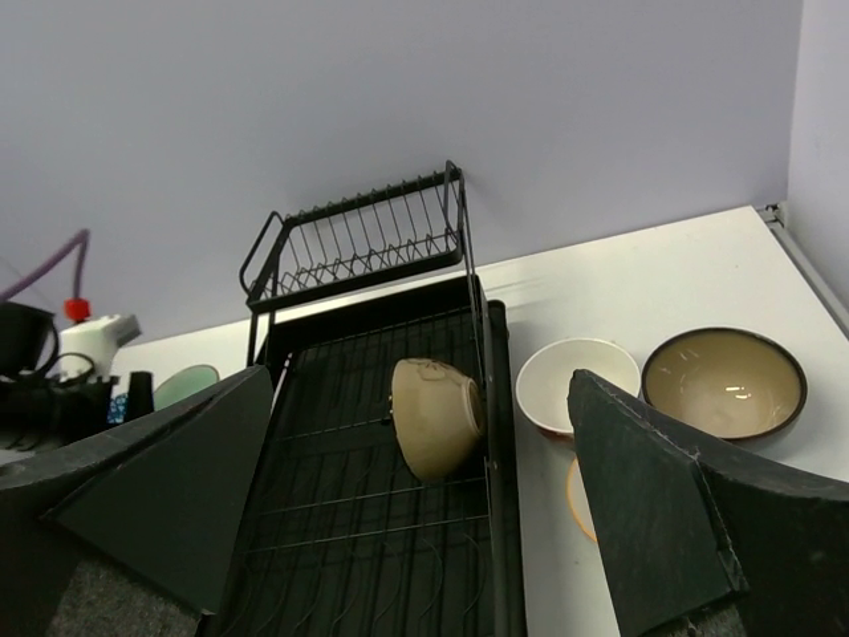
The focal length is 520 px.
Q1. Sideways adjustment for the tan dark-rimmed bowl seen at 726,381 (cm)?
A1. right by 26.8 cm

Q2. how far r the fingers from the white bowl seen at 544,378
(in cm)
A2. 40.2 cm

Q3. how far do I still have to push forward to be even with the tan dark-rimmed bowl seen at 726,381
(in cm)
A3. 17.6 cm

